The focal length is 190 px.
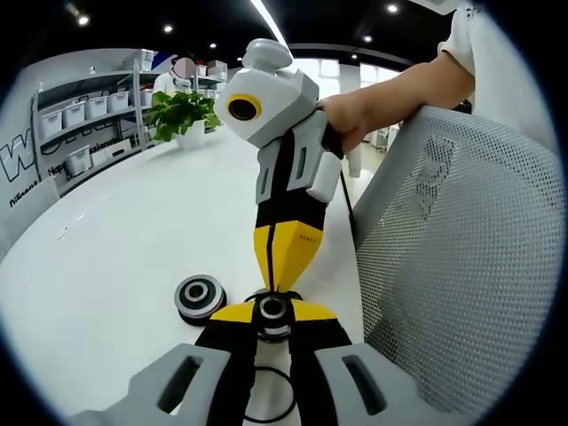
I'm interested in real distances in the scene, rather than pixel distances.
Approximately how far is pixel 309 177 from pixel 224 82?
4.839 metres

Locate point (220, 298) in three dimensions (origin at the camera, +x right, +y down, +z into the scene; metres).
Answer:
(-0.046, 0.063, 0.129)

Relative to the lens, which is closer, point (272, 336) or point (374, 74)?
point (272, 336)

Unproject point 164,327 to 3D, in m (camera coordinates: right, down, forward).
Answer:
(-0.097, 0.094, 0.115)

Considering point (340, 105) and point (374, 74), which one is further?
point (374, 74)

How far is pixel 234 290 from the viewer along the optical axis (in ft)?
0.511

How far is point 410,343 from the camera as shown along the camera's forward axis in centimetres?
9.5

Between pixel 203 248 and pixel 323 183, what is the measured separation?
0.156 meters

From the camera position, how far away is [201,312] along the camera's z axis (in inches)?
4.58

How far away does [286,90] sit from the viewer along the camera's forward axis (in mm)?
110

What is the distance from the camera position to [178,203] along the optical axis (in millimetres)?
299

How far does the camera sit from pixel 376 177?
0.233 m

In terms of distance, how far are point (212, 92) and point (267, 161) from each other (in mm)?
4238

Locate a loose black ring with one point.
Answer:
(293, 392)

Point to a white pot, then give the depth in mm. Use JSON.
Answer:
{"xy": [191, 137], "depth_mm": 705}

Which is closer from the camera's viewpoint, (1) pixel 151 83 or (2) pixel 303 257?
(2) pixel 303 257

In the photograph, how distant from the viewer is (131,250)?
0.193m

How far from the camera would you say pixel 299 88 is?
0.112 meters

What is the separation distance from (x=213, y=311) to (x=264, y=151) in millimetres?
147
